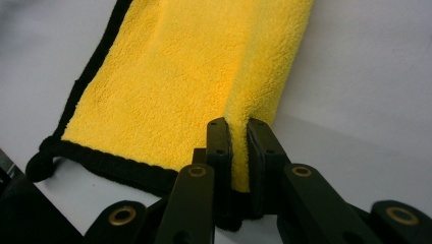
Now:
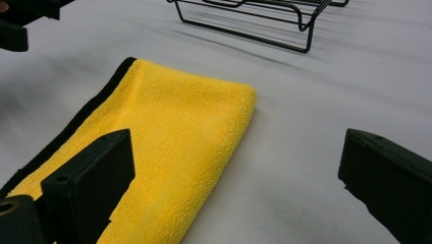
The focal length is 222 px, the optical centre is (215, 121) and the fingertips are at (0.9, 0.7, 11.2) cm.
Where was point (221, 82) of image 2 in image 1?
out of view
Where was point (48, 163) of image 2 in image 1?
[103, 69]
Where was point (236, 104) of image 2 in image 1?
out of view
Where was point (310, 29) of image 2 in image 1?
out of view
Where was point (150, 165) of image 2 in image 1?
[223, 37]
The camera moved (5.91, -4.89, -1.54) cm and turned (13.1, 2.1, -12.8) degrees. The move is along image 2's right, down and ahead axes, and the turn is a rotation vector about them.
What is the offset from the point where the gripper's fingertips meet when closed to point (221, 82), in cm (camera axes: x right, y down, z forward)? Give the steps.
Match in image 1: out of view, so can't triangulate
Depth by eye: about 18.9 cm
Right of the camera = (x - centre x) * depth / focal length = (221 - 215) * 18.9 / 222 = 0.5 cm
Down from the camera = (y - centre y) * depth / focal length = (82 - 121) * 18.9 / 222 = -3.3 cm
From the fingertips = (right, down, depth) - fingertips = (0.5, -3.3, 18.9) - (0.9, 0.7, 11.2) = (-0.4, -4.0, 7.7) cm
Would the fingertips close on that exact spot? no
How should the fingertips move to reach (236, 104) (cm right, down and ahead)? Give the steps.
Match in image 1: out of view, so can't triangulate
Depth by eye: about 17.9 cm
Right of the camera = (x - centre x) * depth / focal length = (236 - 215) * 17.9 / 222 = 1.7 cm
Down from the camera = (y - centre y) * depth / focal length = (104 - 121) * 17.9 / 222 = -1.4 cm
From the fingertips = (right, down, depth) - fingertips = (1.7, -1.4, 17.9) - (0.9, 0.7, 11.2) = (0.8, -2.1, 6.7) cm
Would the fingertips close on that exact spot? no
